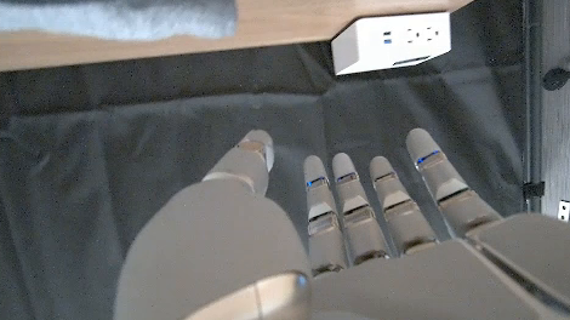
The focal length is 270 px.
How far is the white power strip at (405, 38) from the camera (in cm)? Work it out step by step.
Actual size ≈ 16.0 cm
Edge pixels: (332, 48), (449, 33)
Apparent size = √((449 - 332)² + (48 - 33)²) = 118 px
Depth = focal length · actual size / apparent size = 270 · 16.0 / 118 = 36.6 cm
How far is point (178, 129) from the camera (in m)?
0.35
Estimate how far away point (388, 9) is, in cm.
32.5
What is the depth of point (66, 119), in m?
0.32
